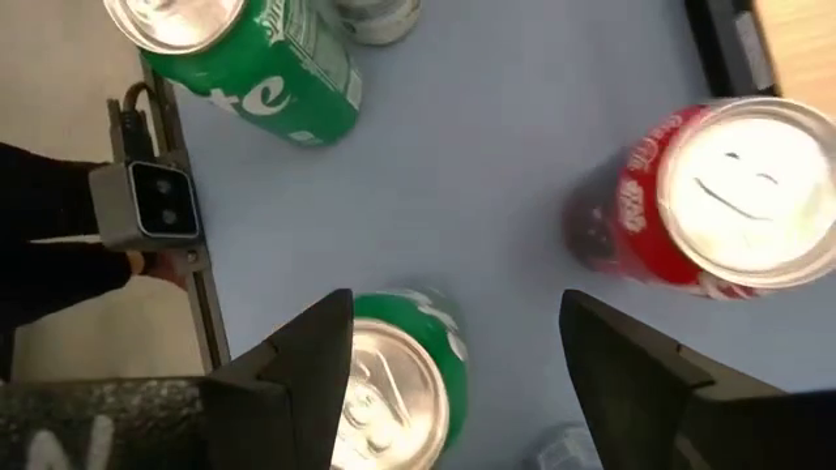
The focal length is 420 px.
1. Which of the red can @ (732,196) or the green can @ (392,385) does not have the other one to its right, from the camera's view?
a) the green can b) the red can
b
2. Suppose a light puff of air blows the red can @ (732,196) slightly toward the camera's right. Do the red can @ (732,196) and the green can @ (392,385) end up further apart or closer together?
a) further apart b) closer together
a
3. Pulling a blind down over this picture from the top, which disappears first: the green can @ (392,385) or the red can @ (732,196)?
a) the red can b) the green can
a
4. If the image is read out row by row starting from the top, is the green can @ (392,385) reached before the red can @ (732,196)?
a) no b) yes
a
